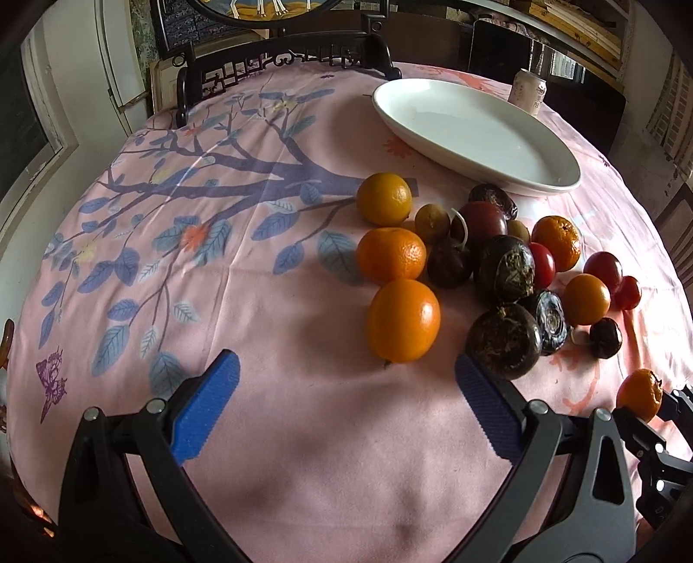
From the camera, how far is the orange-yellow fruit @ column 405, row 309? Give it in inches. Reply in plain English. The orange-yellow fruit @ column 405, row 309 has a depth from the camera of 4.5 in.
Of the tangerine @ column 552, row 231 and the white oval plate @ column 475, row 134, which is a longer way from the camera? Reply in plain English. Of the tangerine @ column 552, row 231 and the white oval plate @ column 475, row 134, the one with the larger depth is the white oval plate.
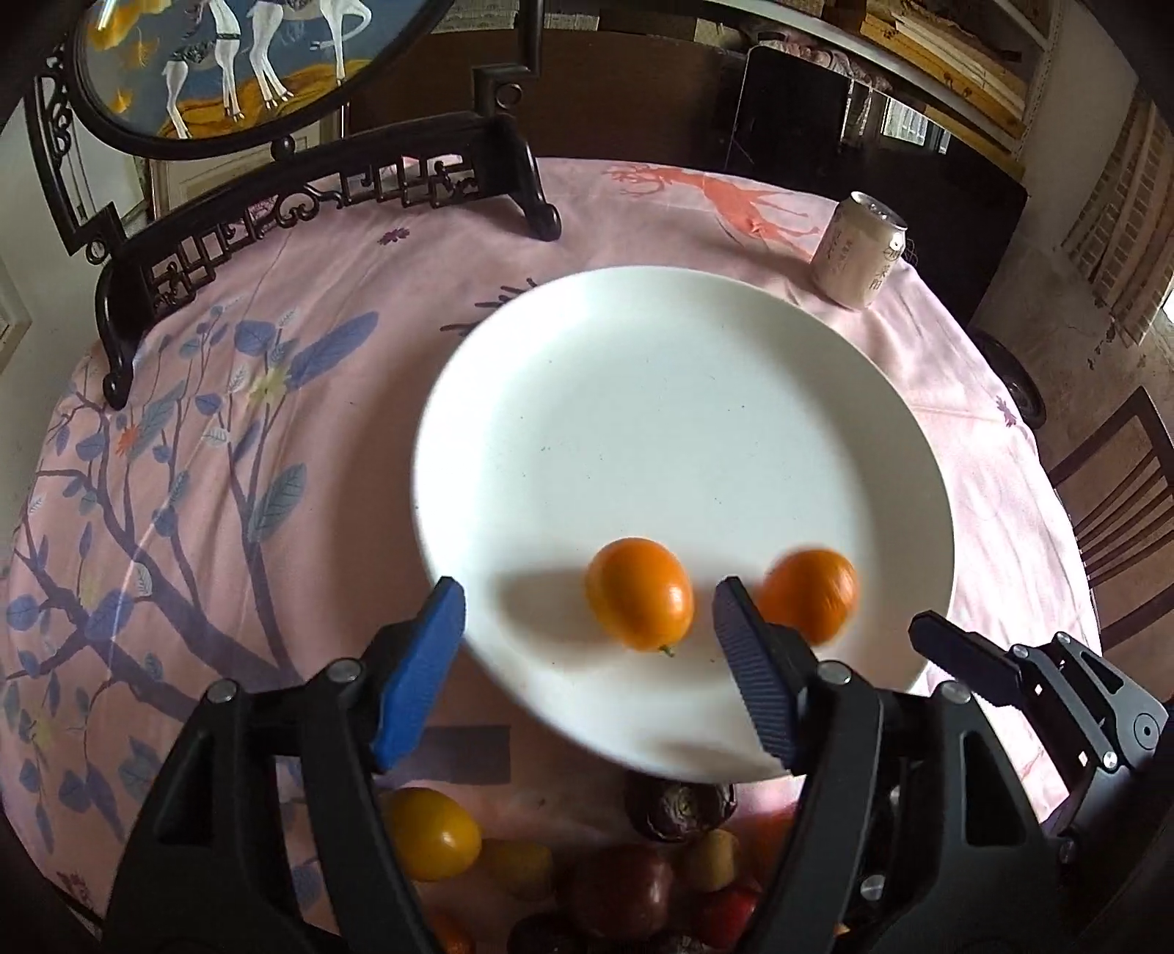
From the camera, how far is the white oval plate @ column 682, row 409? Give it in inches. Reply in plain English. The white oval plate @ column 682, row 409 has a depth from the camera of 8.9 in.
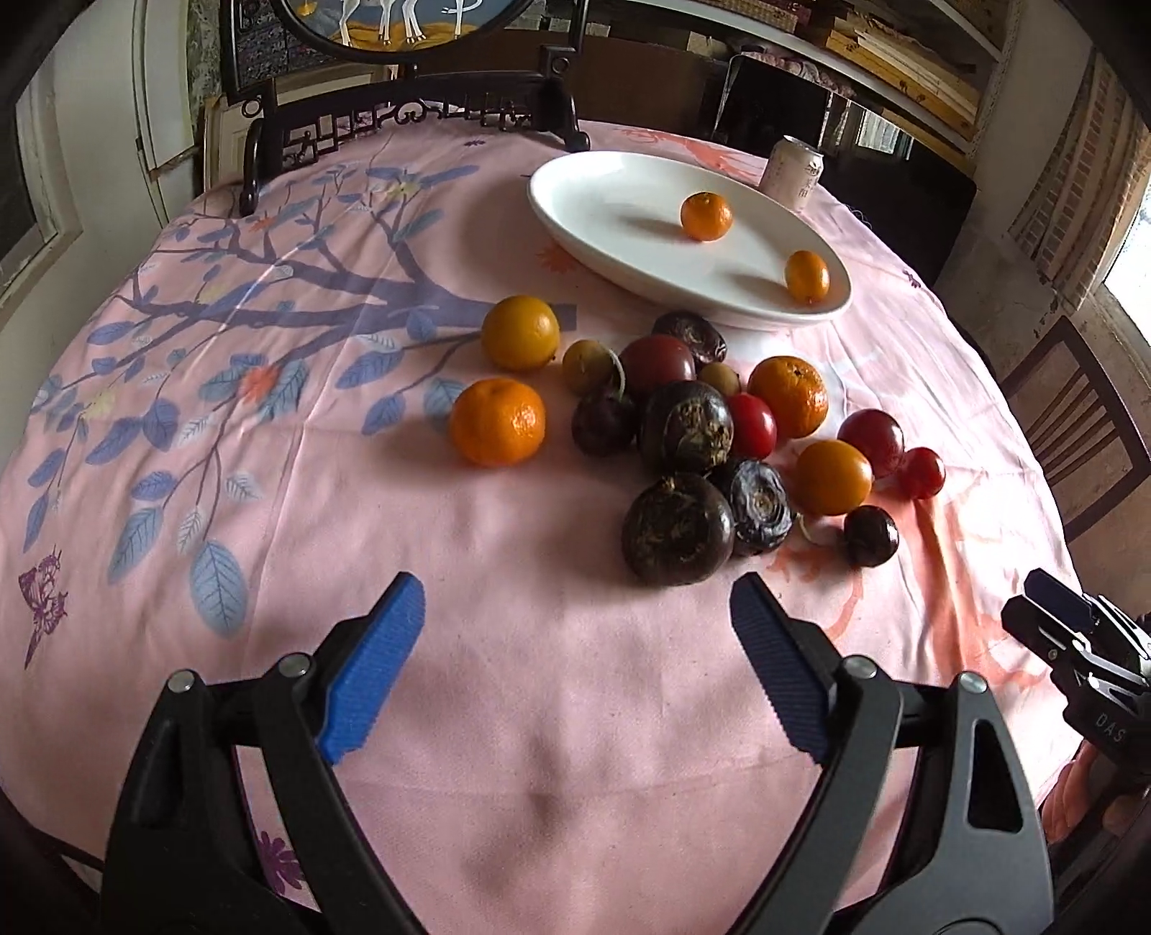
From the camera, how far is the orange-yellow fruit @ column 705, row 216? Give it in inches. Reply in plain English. The orange-yellow fruit @ column 705, row 216 has a depth from the camera of 11.7 in.
